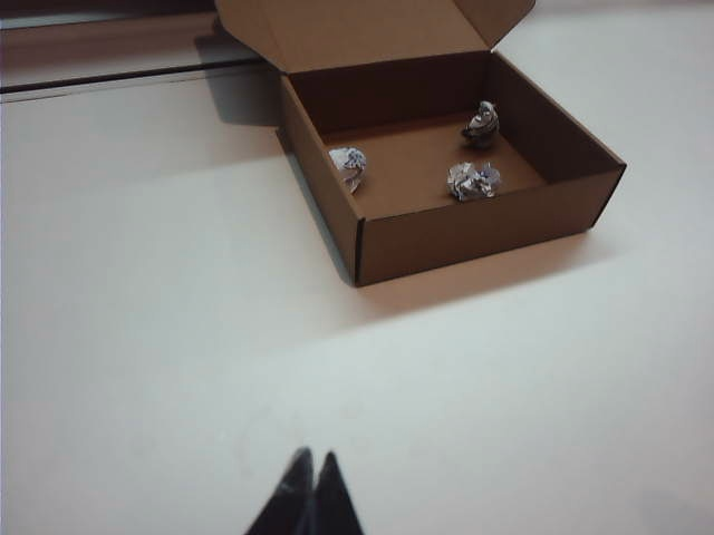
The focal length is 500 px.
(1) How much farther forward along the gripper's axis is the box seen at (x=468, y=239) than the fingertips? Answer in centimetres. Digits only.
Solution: 25.7
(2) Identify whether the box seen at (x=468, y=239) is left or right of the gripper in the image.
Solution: right
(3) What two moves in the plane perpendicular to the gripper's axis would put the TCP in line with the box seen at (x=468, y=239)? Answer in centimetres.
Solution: right: 7.8; down: 7.5
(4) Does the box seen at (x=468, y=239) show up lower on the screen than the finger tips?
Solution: no
